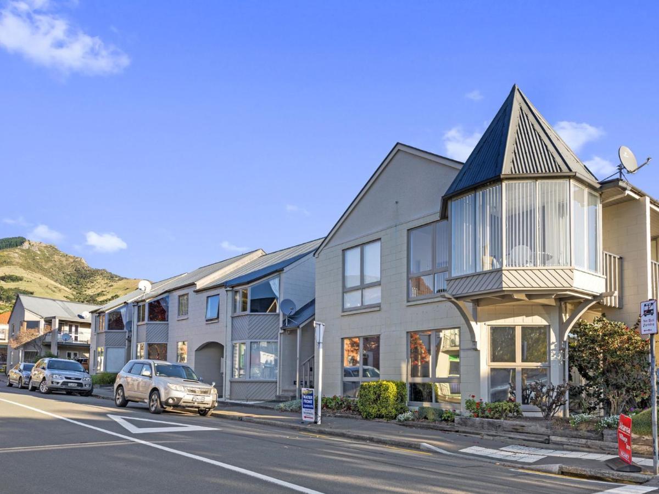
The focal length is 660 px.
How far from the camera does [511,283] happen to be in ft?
49.1

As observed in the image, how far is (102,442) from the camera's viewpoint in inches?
483

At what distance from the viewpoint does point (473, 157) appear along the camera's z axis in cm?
1716

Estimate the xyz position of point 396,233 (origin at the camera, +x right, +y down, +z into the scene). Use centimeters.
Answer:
(206, -43, 2033)

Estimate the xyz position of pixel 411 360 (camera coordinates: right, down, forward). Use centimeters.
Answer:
(238, 332, 1936)

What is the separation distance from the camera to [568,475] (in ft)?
36.1

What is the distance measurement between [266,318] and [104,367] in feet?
66.6

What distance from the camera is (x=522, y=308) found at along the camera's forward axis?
16.7 m

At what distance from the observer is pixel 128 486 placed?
844cm

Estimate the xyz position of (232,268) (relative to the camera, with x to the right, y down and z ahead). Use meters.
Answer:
(-5.08, 1.14, 34.81)

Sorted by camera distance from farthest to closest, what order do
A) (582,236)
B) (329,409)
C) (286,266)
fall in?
(286,266), (329,409), (582,236)

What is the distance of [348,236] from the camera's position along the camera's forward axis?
888 inches

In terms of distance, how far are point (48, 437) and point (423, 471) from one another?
294 inches

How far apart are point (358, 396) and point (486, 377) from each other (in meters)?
5.04

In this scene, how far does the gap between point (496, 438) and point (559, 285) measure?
146 inches

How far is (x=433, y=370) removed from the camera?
60.6 ft

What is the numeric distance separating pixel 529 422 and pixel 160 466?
8.56 m

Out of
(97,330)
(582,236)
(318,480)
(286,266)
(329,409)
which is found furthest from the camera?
(97,330)

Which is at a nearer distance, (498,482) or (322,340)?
(498,482)

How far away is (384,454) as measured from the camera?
12.1 metres

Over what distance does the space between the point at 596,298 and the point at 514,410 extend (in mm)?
3266

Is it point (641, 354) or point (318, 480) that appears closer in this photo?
point (318, 480)

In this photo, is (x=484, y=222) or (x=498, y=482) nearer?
(x=498, y=482)
